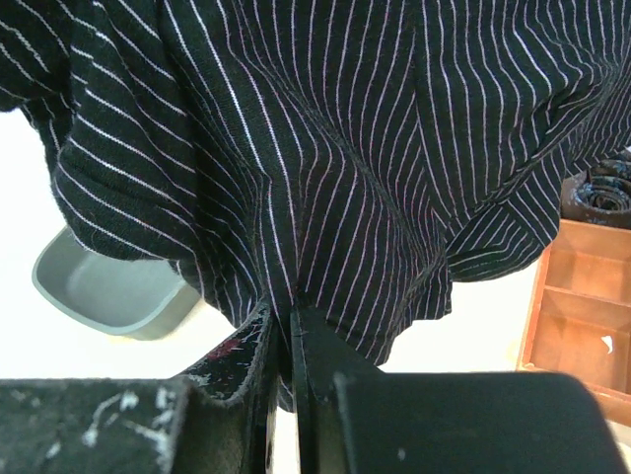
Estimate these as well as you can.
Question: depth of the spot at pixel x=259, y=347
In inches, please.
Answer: about 3.7 in

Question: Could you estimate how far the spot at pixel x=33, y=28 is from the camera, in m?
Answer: about 0.079 m

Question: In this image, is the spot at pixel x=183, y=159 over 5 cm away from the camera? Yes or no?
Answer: yes

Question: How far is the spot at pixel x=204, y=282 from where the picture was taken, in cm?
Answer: about 13.3 cm

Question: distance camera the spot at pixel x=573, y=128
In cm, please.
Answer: about 15.3 cm

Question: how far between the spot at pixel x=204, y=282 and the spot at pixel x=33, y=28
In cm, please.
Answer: about 7.9 cm

